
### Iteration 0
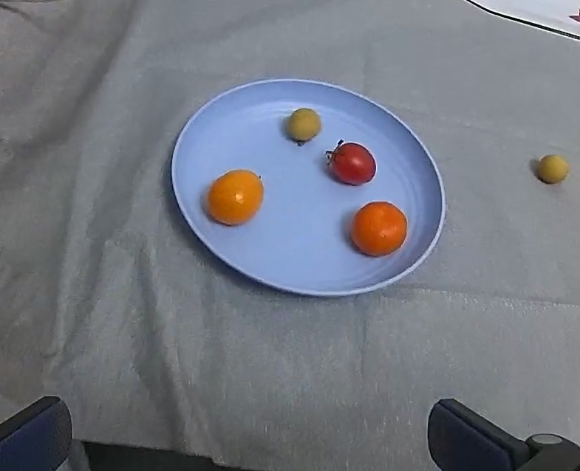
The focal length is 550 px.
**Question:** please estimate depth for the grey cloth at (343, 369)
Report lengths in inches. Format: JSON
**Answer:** {"value_in": 12.9}

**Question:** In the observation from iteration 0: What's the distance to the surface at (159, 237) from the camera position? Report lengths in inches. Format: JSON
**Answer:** {"value_in": 13.6}


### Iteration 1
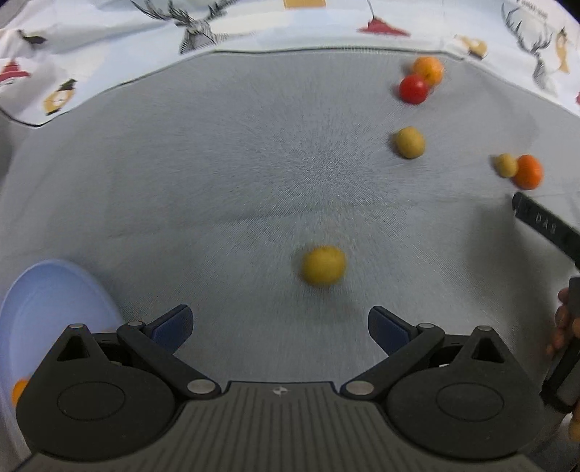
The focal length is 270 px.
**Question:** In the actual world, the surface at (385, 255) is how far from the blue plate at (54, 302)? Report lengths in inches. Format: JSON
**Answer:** {"value_in": 10.3}


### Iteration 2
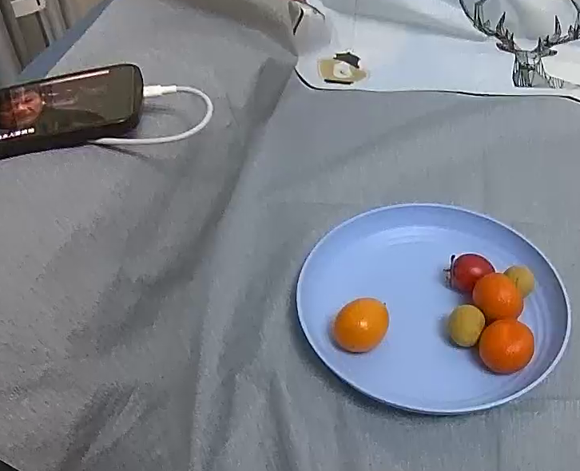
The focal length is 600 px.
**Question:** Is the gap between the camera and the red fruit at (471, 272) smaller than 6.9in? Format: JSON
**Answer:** {"value": false}

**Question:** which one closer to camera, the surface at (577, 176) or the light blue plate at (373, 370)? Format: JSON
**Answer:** {"value": "light blue plate at (373, 370)"}

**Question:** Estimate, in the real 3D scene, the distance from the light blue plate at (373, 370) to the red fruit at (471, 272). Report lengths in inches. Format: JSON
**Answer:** {"value_in": 4.0}


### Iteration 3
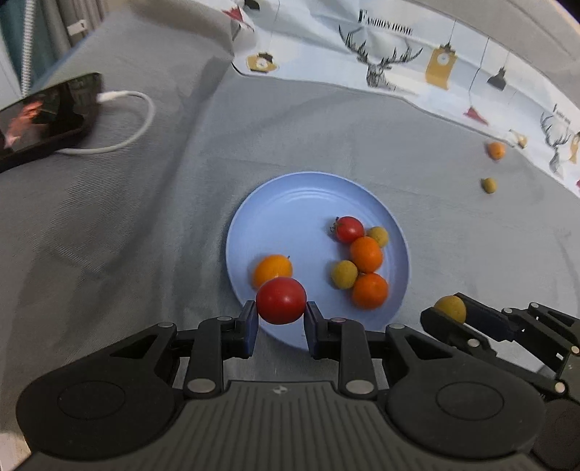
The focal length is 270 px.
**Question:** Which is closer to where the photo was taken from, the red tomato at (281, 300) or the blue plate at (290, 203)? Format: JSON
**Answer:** {"value": "red tomato"}

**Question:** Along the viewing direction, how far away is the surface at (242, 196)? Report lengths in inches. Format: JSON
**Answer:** {"value_in": 11.7}

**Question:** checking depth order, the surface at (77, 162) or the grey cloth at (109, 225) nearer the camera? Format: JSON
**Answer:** {"value": "surface at (77, 162)"}

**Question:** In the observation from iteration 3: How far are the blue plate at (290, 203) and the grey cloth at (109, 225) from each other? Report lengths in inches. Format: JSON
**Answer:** {"value_in": 7.4}

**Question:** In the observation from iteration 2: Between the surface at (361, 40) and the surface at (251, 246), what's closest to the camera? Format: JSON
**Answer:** {"value": "surface at (251, 246)"}

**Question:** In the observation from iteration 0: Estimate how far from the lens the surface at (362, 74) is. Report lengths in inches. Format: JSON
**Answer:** {"value_in": 19.1}

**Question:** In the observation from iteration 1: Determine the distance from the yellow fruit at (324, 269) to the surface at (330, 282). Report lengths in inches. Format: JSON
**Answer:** {"value_in": 0.4}

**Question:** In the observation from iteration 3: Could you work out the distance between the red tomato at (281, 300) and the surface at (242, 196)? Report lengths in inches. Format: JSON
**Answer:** {"value_in": 7.4}

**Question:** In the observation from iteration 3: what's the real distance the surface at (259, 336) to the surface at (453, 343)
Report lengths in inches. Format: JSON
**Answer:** {"value_in": 6.6}

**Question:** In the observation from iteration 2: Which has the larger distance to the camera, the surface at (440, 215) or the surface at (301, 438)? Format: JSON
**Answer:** {"value": "surface at (440, 215)"}

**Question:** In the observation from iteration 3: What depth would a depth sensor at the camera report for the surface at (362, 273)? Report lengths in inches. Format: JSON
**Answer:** {"value_in": 10.3}

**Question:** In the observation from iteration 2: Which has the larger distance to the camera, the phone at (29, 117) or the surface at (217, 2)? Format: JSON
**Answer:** {"value": "surface at (217, 2)"}

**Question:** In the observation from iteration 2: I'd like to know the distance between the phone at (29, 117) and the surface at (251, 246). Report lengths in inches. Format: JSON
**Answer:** {"value_in": 8.2}

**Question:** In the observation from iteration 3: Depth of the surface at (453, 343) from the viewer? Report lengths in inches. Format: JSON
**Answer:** {"value_in": 4.8}

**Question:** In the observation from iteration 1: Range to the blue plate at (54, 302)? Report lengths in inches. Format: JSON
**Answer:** {"value_in": 6.2}

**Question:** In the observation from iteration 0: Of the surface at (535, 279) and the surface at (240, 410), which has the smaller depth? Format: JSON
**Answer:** {"value": "surface at (240, 410)"}

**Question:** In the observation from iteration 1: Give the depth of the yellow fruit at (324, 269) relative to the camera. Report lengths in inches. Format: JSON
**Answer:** {"value_in": 6.4}

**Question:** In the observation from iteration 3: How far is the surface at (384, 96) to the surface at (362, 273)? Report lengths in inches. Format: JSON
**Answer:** {"value_in": 13.7}

